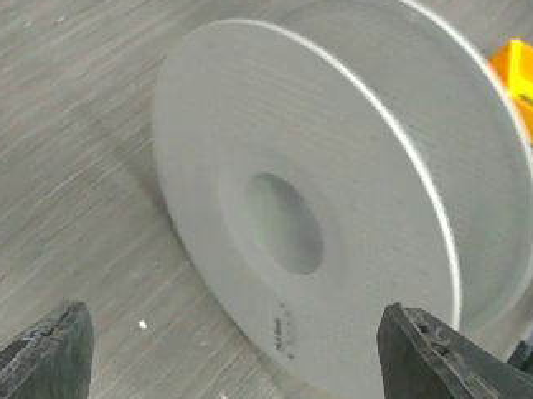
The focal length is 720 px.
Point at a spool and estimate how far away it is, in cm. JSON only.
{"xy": [350, 180], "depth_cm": 28.6}
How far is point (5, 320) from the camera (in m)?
0.377
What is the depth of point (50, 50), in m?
0.449
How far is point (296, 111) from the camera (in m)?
0.290
